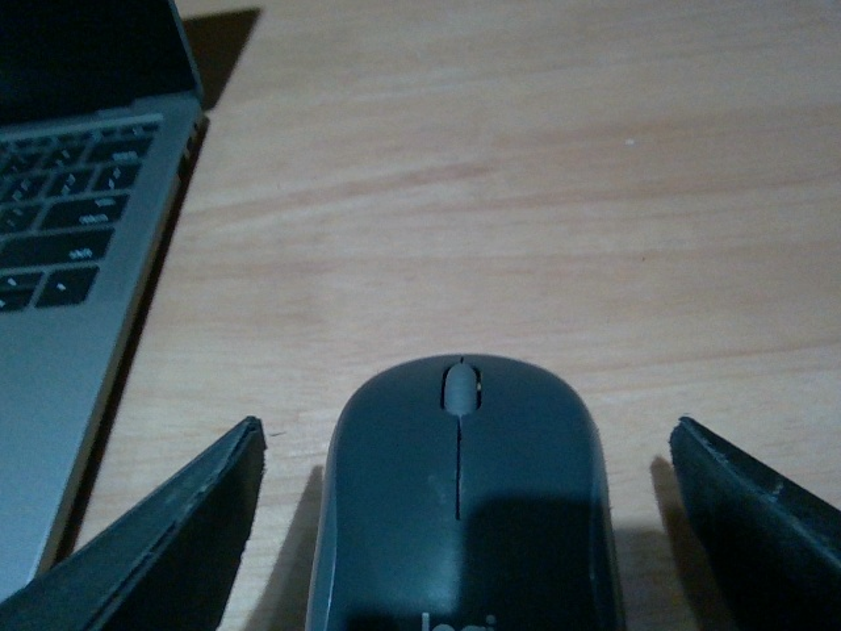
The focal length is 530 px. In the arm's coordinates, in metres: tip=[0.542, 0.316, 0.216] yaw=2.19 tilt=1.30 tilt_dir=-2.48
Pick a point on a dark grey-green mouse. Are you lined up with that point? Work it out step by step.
Dark grey-green mouse: pixel (460, 500)
Going straight down, the gripper lands at: (461, 439)
Gap right in the image ≈ 0.000 m
Gap up in the image ≈ -0.014 m
Image right, in the arm's axes = (cos(yaw), sin(yaw)) = (cos(2.19), sin(2.19)) = (-0.580, 0.814)
Image up, in the arm's axes = (-sin(yaw), cos(yaw)) = (-0.814, -0.580)
Move = gap right × image right + gap up × image up = 0.000 × (-0.580, 0.814) + (-0.014) × (-0.814, -0.580) = (0.011, 0.008) m
New position = tip + move = (0.542, 0.316) + (0.011, 0.008) = (0.553, 0.324) m
Distance to move = √(0.011² + 0.008²) = 0.014 m
Lined up (within 0.02 m)? 0.014 < 0.02, so yes
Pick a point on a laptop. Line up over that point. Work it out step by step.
Laptop: pixel (72, 276)
Going straight down, the gripper lands at: (461, 439)
Gap right in the image ≈ -0.120 m
Gap up in the image ≈ 0.071 m
Image right, in the arm's axes = (cos(yaw), sin(yaw)) = (cos(2.19), sin(2.19)) = (-0.580, 0.814)
Image up, in the arm's axes = (-sin(yaw), cos(yaw)) = (-0.814, -0.580)
Move = gap right × image right + gap up × image up = -0.120 × (-0.580, 0.814) + 0.071 × (-0.814, -0.580) = (0.012, -0.139) m
New position = tip + move = (0.542, 0.316) + (0.012, -0.139) = (0.554, 0.177) m
Distance to move = √(0.012² + (-0.139)²) = 0.140 m
Already lined up (within 0.02 m)? 0.140 ≥ 0.02, so no
